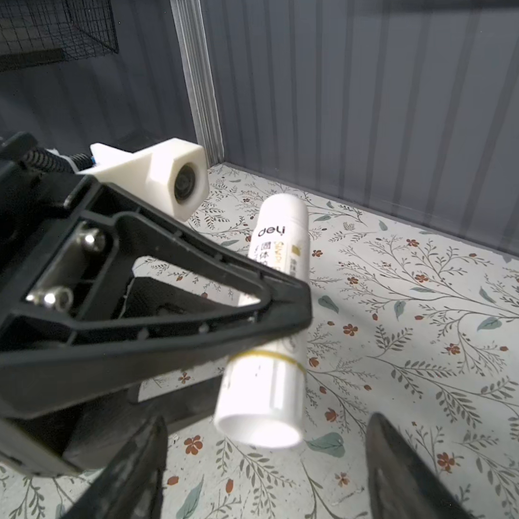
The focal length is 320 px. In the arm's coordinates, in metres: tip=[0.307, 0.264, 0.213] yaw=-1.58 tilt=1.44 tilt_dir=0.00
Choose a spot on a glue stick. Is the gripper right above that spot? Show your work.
Glue stick: at (263, 384)
Going straight down, the gripper lands at: (264, 430)
Gap right in the image ≈ 0.001 m
Gap up in the image ≈ 0.002 m
Image right, in the arm's axes = (cos(yaw), sin(yaw)) = (cos(-1.58), sin(-1.58)) = (-0.009, -1.000)
Image up, in the arm's axes = (-sin(yaw), cos(yaw)) = (1.000, -0.009)
Move = gap right * image right + gap up * image up = 0.001 * (-0.009, -1.000) + 0.002 * (1.000, -0.009) = (0.002, -0.001) m
New position = tip + move = (0.307, 0.264) + (0.002, -0.001) = (0.309, 0.263) m
Distance to move = sqrt(0.002^2 + (-0.001)^2) = 0.002 m
Lined up (within 0.02 m)? 0.002 < 0.02, so yes
